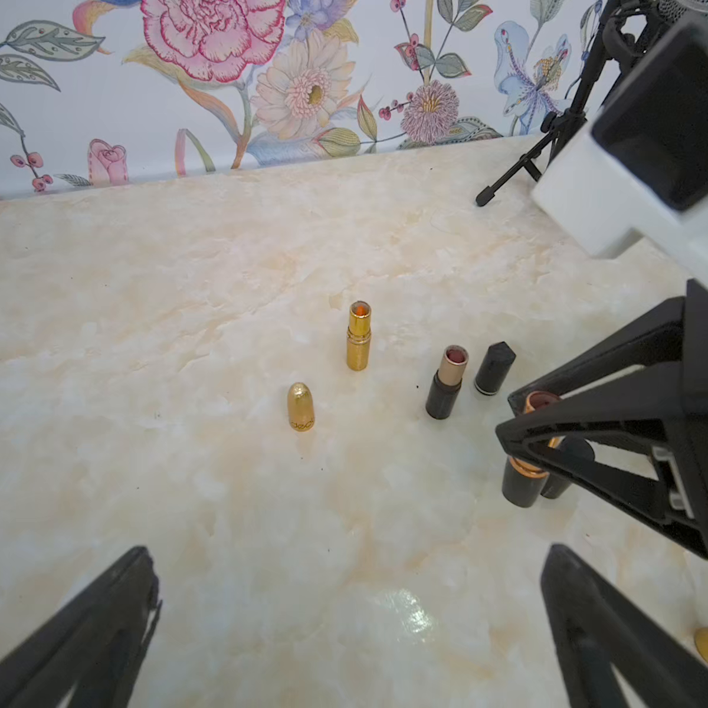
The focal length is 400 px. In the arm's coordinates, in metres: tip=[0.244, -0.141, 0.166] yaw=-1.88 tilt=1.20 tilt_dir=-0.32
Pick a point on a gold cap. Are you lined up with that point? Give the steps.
Gold cap: at (302, 416)
Going straight down, the gripper lands at: (337, 656)
Gap right in the picture ≈ -0.028 m
Gap up in the picture ≈ 0.127 m
Picture right, in the arm's axes = (cos(yaw), sin(yaw)) = (cos(-1.88), sin(-1.88)) = (-0.304, -0.953)
Picture up, in the arm's axes = (-sin(yaw), cos(yaw)) = (0.953, -0.304)
Move = gap right * picture right + gap up * picture up = -0.028 * (-0.304, -0.953) + 0.127 * (0.953, -0.304) = (0.130, -0.012) m
Goal = tip + move = (0.244, -0.141) + (0.130, -0.012) = (0.374, -0.153) m
Distance to move = sqrt(0.130^2 + (-0.012)^2) = 0.131 m
Lined up (within 0.02 m)? 0.131 >= 0.02, so no
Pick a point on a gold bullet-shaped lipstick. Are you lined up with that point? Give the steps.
Gold bullet-shaped lipstick: at (361, 311)
Going straight down, the gripper lands at: (337, 656)
Gap right in the picture ≈ 0.013 m
Gap up in the picture ≈ 0.187 m
Picture right, in the arm's axes = (cos(yaw), sin(yaw)) = (cos(-1.88), sin(-1.88)) = (-0.304, -0.953)
Picture up, in the arm's axes = (-sin(yaw), cos(yaw)) = (0.953, -0.304)
Move = gap right * picture right + gap up * picture up = 0.013 * (-0.304, -0.953) + 0.187 * (0.953, -0.304) = (0.174, -0.069) m
Goal = tip + move = (0.244, -0.141) + (0.174, -0.069) = (0.418, -0.210) m
Distance to move = sqrt(0.174^2 + (-0.069)^2) = 0.187 m
Lined up (within 0.02 m)? 0.187 >= 0.02, so no
